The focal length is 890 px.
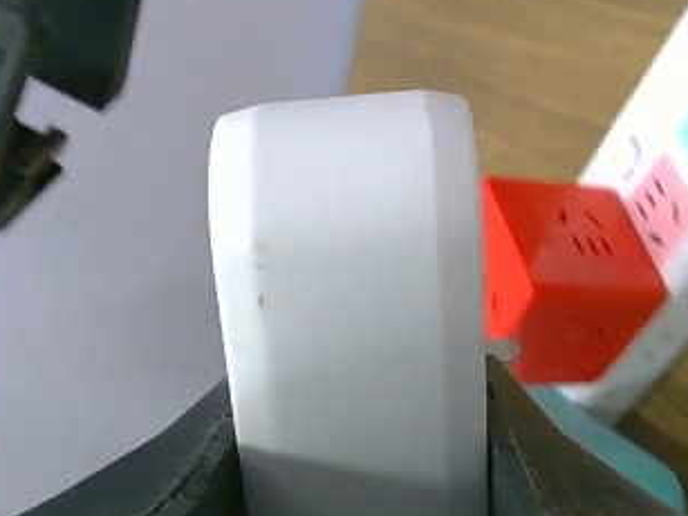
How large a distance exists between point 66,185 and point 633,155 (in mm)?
566

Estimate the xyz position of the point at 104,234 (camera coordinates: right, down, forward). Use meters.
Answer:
(-0.212, -0.021, 0.805)

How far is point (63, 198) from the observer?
78.3 cm

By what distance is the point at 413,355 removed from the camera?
0.100 metres

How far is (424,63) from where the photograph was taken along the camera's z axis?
613mm

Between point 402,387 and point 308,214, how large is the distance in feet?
0.073

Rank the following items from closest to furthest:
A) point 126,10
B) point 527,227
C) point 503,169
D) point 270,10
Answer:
1. point 527,227
2. point 126,10
3. point 503,169
4. point 270,10

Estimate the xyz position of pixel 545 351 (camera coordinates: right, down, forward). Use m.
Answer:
(0.074, 0.034, 0.321)

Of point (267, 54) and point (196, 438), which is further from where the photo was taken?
point (267, 54)

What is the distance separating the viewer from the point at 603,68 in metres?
0.411

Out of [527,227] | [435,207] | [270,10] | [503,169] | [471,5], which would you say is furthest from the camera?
[270,10]

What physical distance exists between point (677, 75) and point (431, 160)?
250 millimetres

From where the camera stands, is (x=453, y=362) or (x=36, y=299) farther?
(x=36, y=299)

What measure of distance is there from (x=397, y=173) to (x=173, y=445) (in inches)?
1.62

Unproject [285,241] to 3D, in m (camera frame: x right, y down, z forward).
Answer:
(-0.006, -0.002, 0.099)

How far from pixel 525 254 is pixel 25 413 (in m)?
0.666

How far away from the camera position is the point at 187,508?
88 millimetres

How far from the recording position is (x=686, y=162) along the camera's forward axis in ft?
1.007

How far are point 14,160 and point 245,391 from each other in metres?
0.269

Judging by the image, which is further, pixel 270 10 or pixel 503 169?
pixel 270 10

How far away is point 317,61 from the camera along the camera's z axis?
80.1 cm

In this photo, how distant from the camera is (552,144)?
448mm

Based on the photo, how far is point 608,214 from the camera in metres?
0.331
